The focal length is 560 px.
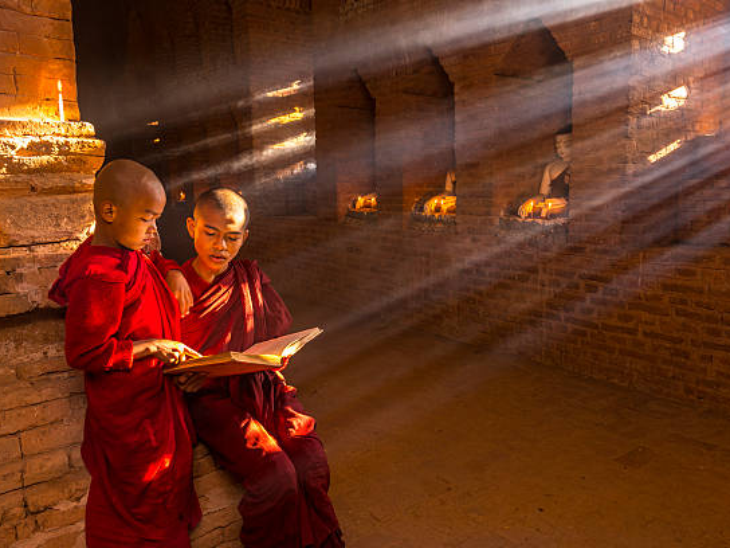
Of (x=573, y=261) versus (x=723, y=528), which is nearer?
(x=723, y=528)

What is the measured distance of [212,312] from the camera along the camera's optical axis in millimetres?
2581

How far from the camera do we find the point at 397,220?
7545mm

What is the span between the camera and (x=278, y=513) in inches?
94.9

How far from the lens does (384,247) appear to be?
7755mm

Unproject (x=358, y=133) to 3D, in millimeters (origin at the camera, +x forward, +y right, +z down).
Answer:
(8682, -92, -2192)

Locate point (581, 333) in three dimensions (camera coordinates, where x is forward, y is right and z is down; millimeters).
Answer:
(5500, 2160, 595)

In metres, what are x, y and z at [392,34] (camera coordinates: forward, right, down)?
(7.22, 0.36, -3.12)

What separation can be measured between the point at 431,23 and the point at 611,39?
7.92 feet

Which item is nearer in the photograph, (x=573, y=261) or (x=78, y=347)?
(x=78, y=347)

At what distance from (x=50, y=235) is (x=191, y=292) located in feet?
2.16

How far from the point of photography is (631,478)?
3611mm

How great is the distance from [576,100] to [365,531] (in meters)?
4.30

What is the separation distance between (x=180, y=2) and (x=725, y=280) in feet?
39.9

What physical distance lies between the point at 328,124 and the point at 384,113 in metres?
1.26

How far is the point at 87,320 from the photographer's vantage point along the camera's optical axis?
1.96 metres

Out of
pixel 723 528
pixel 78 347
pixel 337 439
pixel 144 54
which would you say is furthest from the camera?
pixel 144 54

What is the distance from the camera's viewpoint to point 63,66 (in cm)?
260

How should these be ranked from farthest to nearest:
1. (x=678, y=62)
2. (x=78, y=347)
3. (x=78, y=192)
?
1. (x=678, y=62)
2. (x=78, y=192)
3. (x=78, y=347)

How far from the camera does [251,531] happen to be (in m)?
2.45

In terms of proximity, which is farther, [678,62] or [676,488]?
[678,62]

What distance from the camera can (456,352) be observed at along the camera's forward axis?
20.9 feet

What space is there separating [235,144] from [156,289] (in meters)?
9.34
